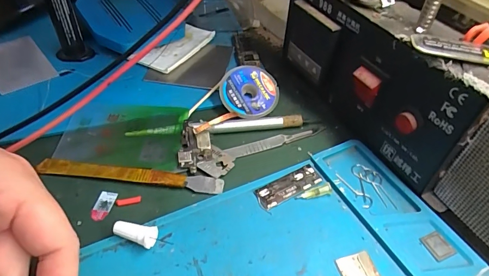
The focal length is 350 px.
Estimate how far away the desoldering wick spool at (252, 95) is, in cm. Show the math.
Endpoints: (219, 91), (279, 91)
Real size ≈ 4.7 cm
Size in pixels = 279 - 219 = 60 px
Depth = focal length · real size / size in pixels = 350 · 4.7 / 60 = 27.4 cm
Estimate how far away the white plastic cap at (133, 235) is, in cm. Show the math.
Endpoints: (112, 230), (158, 237)
Real size ≈ 2.5 cm
Size in pixels = √((158 - 112)² + (237 - 230)²) = 47 px
Depth = focal length · real size / size in pixels = 350 · 2.5 / 47 = 18.6 cm
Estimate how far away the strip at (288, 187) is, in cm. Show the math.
Endpoints: (258, 202), (317, 172)
Real size ≈ 4.2 cm
Size in pixels = √((317 - 258)² + (202 - 172)²) = 66 px
Depth = focal length · real size / size in pixels = 350 · 4.2 / 66 = 22.3 cm
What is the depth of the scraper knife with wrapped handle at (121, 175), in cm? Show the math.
Endpoints: (38, 164), (224, 186)
Real size ≈ 12.0 cm
Size in pixels = √((224 - 38)² + (186 - 164)²) = 187 px
Depth = focal length · real size / size in pixels = 350 · 12.0 / 187 = 22.5 cm
